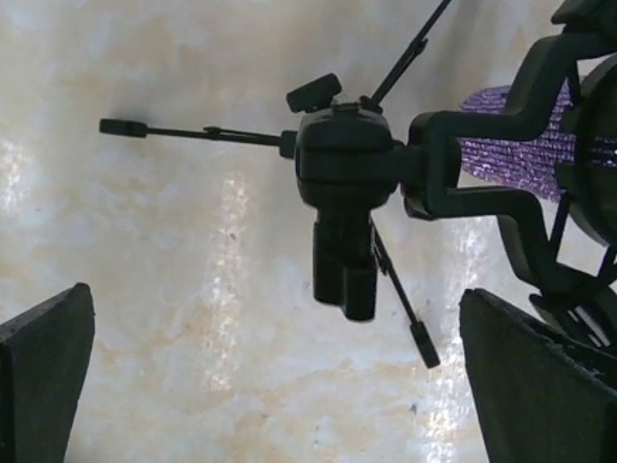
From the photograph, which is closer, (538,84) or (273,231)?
(538,84)

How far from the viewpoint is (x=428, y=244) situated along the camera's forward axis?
302mm

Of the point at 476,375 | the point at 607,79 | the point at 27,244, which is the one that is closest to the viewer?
the point at 476,375

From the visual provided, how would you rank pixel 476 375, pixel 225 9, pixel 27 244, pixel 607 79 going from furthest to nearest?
pixel 27 244 > pixel 225 9 > pixel 607 79 > pixel 476 375

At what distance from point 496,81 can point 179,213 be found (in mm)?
166

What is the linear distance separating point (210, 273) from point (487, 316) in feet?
0.66

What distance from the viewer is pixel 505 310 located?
4.85 inches

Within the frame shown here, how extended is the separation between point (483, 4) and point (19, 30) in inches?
8.89

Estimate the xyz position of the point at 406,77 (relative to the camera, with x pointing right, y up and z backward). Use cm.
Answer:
(4.7, 7.3, -29.1)

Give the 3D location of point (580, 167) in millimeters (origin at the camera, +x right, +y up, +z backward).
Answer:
(71, 17, -161)

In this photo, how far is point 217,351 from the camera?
0.32 meters

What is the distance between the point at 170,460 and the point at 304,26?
0.766 ft

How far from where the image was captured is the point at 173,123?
29.9 centimetres

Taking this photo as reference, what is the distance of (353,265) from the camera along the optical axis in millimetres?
155

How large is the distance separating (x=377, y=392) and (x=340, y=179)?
0.639ft

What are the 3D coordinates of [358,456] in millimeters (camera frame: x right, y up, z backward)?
(26, -116, -320)

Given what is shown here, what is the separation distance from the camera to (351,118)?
0.15 metres

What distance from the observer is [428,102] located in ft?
0.96

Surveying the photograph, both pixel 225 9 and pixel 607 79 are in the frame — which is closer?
pixel 607 79

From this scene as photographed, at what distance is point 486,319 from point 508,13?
20.4cm

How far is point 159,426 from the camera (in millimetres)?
323

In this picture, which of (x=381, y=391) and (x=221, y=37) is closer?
(x=221, y=37)

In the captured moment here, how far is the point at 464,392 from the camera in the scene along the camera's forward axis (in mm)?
312
